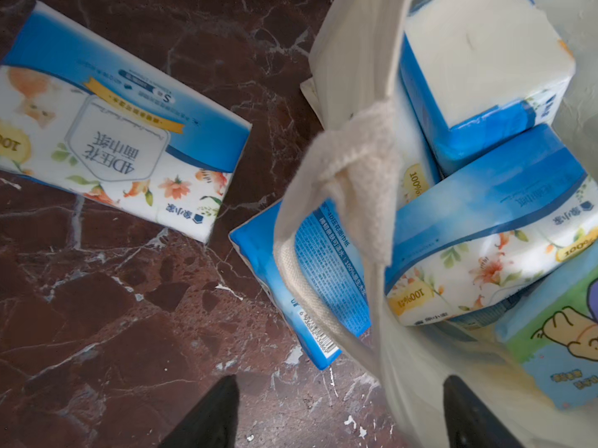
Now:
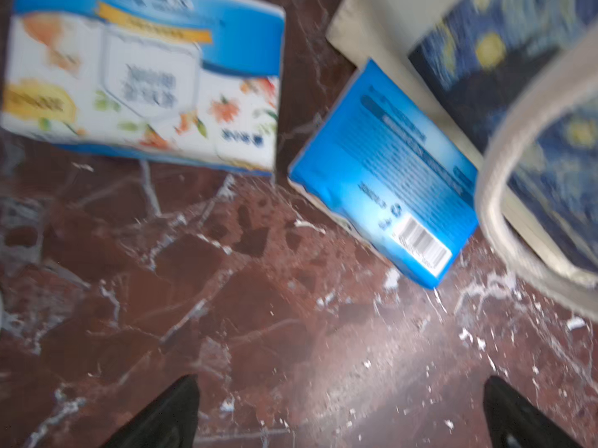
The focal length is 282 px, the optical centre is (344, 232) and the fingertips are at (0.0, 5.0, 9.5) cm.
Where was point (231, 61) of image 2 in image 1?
[194, 153]
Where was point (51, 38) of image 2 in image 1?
[32, 92]
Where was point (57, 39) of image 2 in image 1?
[38, 94]
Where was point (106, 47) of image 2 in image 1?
[83, 112]
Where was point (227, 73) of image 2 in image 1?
[188, 161]
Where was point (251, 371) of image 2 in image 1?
[123, 429]
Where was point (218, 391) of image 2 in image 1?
[76, 447]
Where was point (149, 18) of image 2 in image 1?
[132, 101]
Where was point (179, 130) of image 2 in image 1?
[127, 194]
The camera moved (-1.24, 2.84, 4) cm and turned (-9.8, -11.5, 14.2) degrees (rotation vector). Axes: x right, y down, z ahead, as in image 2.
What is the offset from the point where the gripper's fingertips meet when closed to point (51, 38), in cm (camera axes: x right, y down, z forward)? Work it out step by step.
Same point in image 1: (32, 92)
Lens distortion: small
With the camera's turn undone = (32, 92) rotated by (9.8, 11.5, -14.2) degrees = (95, 128)
Parallax in y = 128 - 38 = 90 px
Pixels from centre = 128 - 232 = -104 px
Depth = (focal length × move down - pixels from centre × move ahead) / parallax = (282 × 2.84 - (-104) × 4) / 90 = (800.88 - (-416)) / 90 = 1216.88 / 90 = 13.5 cm
Right of the camera ≈ -14.1 cm
Down from the camera ≈ -8.7 cm
From the fingertips = (right, down, depth) - fingertips = (-14.1, -8.7, 13.5) - (0.0, 5.0, 9.5) = (-14.1, -13.7, 4.0) cm
If I closed now, would that point be between the fingertips? no
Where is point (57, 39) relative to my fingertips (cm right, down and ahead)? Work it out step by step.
Same point in image 1: (38, 94)
Lens distortion: small
With the camera's turn undone = (38, 94) rotated by (9.8, 11.5, -14.2) degrees = (99, 129)
Parallax in y = 129 - 39 = 90 px
Pixels from centre = 129 - 232 = -103 px
Depth = (focal length × move down - pixels from centre × move ahead) / parallax = (282 × 2.84 - (-103) × 4) / 90 = (800.88 - (-412)) / 90 = 1212.88 / 90 = 13.5 cm
Right of the camera ≈ -13.8 cm
Down from the camera ≈ -8.8 cm
From the fingertips = (right, down, depth) - fingertips = (-13.8, -8.8, 13.5) - (0.0, 5.0, 9.5) = (-13.8, -13.8, 4.0) cm
If I closed now, would that point be between the fingertips? no
